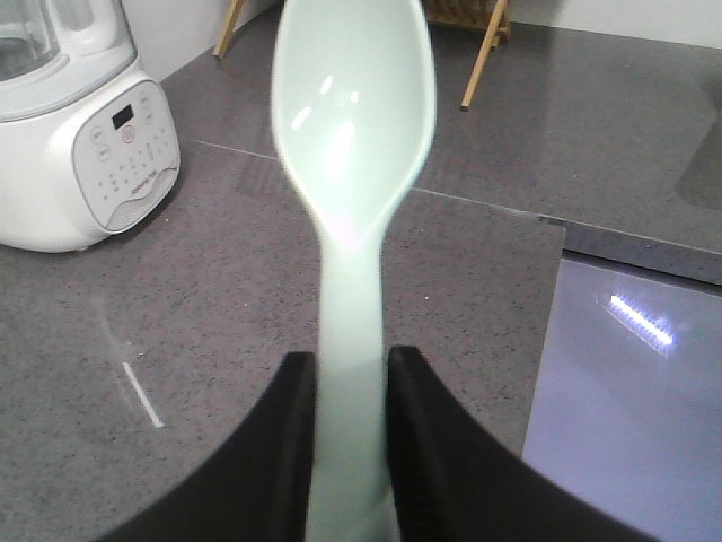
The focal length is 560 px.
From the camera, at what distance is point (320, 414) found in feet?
0.29

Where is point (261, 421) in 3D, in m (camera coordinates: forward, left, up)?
(0.087, 0.013, -0.026)

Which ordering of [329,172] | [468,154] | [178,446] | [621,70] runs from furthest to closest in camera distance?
[621,70]
[468,154]
[178,446]
[329,172]

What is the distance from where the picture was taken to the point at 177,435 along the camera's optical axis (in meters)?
0.43

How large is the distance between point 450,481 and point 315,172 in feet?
0.26

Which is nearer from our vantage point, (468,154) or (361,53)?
(361,53)

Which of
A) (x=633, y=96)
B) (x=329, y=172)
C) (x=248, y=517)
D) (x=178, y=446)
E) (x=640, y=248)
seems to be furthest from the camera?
(x=633, y=96)

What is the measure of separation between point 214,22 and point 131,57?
0.45 m

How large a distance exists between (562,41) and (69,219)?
2.822ft

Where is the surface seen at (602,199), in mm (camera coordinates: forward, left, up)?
(644, -292, 60)

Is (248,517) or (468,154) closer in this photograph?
(248,517)

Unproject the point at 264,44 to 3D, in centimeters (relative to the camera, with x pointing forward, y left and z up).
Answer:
(98.7, 14.6, 36.5)

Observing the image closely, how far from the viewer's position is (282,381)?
3.94 inches

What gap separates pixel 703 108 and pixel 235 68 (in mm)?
708

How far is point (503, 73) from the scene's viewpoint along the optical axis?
895 mm

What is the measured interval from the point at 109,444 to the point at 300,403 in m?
0.39

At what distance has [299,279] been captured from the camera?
553mm

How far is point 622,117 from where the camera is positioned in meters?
0.79

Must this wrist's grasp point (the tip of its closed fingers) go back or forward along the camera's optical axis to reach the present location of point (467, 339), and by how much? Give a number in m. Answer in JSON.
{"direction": "forward", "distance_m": 0.375}

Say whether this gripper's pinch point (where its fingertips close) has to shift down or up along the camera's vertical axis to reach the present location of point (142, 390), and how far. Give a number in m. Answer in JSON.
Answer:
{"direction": "down", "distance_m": 0.083}

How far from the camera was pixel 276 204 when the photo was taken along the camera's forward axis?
2.119 ft

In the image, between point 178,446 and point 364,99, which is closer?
point 364,99

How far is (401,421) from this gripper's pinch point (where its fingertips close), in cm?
3.3

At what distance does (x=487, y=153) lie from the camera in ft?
2.37

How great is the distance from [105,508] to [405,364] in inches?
14.44

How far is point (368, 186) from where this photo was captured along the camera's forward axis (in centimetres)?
12.7

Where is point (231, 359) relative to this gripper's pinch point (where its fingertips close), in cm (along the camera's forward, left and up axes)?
(36.2, 10.0, -6.3)
